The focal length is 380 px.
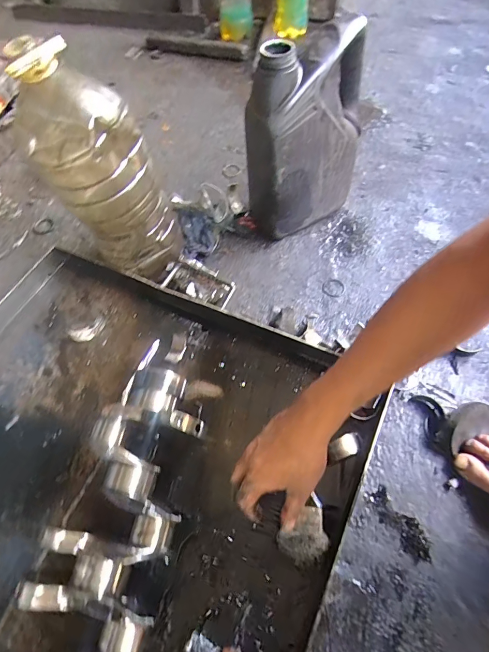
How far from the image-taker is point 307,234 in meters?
0.796

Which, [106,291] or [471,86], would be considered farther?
[471,86]

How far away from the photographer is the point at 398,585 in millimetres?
502

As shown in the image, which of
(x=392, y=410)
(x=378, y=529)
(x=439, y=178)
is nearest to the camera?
(x=378, y=529)

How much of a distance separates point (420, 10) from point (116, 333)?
145.6cm

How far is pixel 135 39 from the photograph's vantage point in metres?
1.280

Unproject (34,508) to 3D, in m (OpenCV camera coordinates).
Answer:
(-0.310, 0.269, 0.566)

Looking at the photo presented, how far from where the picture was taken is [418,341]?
334 millimetres

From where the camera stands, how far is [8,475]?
1.952 ft

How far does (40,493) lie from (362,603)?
1.568 feet

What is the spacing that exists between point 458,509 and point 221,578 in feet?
1.113

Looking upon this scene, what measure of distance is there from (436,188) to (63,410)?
88.9cm

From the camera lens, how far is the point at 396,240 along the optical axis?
77.0 centimetres

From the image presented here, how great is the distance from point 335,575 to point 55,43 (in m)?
0.747

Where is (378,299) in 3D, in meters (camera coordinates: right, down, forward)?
(0.251, -0.051, 0.703)

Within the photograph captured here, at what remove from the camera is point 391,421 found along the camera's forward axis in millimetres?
598

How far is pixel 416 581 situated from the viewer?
501 millimetres

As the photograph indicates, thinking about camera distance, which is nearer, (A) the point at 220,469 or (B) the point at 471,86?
(A) the point at 220,469

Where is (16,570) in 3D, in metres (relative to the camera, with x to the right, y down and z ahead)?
(-0.309, 0.331, 0.525)

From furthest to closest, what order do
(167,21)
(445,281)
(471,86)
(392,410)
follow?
(167,21), (471,86), (392,410), (445,281)

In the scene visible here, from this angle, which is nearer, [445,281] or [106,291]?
[445,281]

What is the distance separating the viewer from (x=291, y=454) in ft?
1.233

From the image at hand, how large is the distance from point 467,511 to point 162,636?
43.4 centimetres
